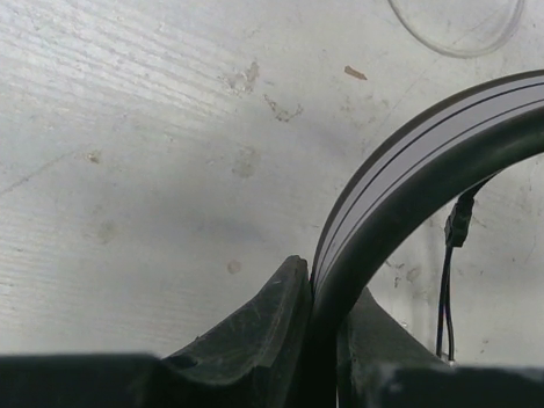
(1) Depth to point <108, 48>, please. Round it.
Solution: 8 in
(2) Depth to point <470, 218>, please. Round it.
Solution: 11 in
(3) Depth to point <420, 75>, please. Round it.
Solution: 10 in
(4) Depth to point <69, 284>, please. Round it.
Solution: 9 in
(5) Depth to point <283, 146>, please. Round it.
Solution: 9 in
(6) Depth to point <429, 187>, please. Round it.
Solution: 3 in
